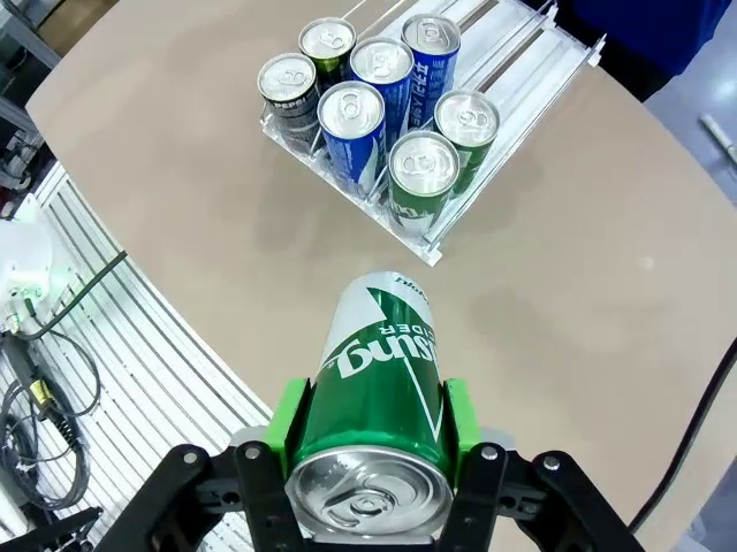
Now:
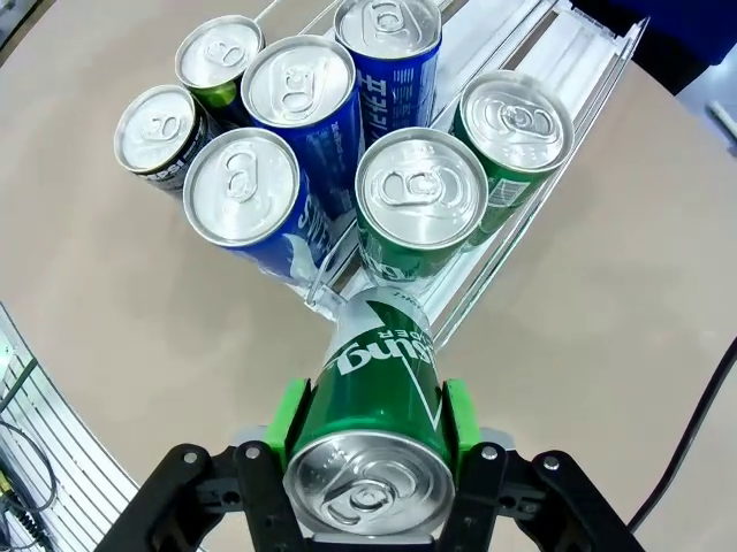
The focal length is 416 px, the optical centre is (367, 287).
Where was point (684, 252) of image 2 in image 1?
[627, 200]
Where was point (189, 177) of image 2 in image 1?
[320, 103]
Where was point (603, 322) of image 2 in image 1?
[563, 239]
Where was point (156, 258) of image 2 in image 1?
[246, 176]
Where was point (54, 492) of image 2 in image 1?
[97, 398]
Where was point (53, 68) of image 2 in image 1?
[148, 34]
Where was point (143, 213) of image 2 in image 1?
[237, 145]
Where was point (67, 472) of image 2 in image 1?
[114, 376]
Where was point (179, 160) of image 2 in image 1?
[303, 98]
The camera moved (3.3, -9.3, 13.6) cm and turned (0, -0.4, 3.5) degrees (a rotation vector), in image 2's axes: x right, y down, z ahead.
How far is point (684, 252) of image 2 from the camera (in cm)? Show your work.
Match in image 1: (627, 200)
Lens distortion: too large to triangulate
Depth ≈ 28.4 cm
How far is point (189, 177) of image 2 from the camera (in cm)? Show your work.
Match in image 1: (320, 103)
Lens distortion: too large to triangulate
Depth ≈ 16.2 cm
